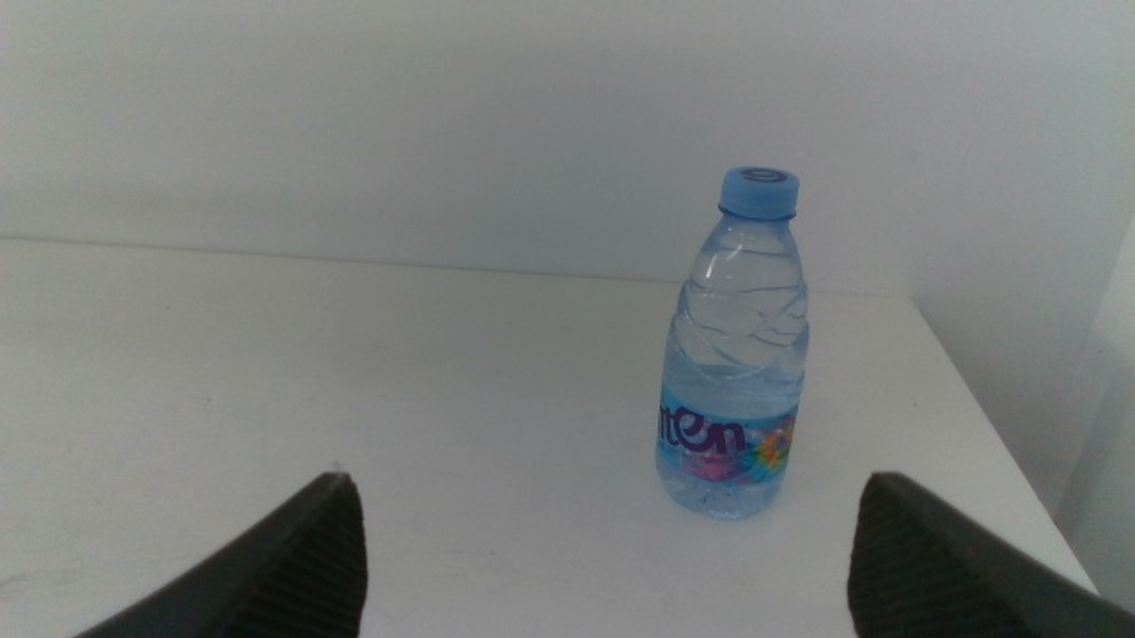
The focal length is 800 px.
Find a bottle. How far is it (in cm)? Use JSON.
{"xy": [738, 325], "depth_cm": 34.6}
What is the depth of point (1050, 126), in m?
0.56
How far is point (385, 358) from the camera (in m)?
0.52
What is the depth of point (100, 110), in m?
0.64
